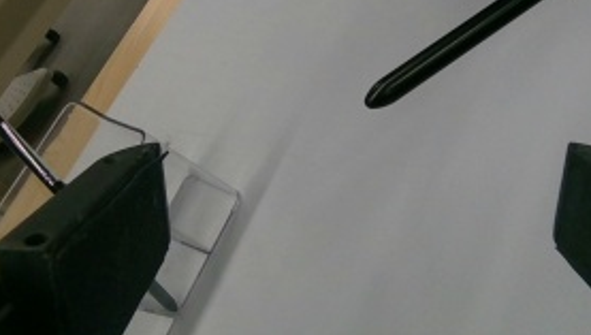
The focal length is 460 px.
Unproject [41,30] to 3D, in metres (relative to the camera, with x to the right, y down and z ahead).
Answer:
(-0.718, -0.388, 1.305)

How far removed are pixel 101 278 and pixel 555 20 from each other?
0.261m

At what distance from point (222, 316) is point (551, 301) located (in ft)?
0.561

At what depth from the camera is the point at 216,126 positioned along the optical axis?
0.343 meters

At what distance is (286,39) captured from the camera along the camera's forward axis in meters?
0.345

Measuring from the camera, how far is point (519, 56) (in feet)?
0.801

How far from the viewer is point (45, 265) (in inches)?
2.43

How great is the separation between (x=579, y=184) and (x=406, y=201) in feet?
0.520

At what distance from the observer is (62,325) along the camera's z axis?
6.5 centimetres

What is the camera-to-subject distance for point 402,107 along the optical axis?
0.270 meters

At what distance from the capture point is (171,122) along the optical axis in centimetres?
37.2

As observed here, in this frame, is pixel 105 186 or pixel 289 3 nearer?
pixel 105 186

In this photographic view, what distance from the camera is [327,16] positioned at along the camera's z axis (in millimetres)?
334

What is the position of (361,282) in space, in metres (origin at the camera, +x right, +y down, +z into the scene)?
(0.034, 0.058, 0.238)

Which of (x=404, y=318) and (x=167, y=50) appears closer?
(x=404, y=318)

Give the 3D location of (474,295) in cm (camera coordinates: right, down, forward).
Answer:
(8.1, 5.8, 20.9)

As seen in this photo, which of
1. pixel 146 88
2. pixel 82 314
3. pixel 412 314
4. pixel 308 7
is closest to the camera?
pixel 82 314

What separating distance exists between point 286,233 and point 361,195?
0.050m

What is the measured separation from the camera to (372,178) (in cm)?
26.0

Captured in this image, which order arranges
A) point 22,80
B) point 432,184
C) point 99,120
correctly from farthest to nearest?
point 22,80 > point 99,120 > point 432,184

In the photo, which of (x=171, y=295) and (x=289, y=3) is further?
(x=289, y=3)

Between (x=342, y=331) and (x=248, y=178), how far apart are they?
0.118 meters

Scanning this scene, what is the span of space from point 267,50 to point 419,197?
17.6 cm
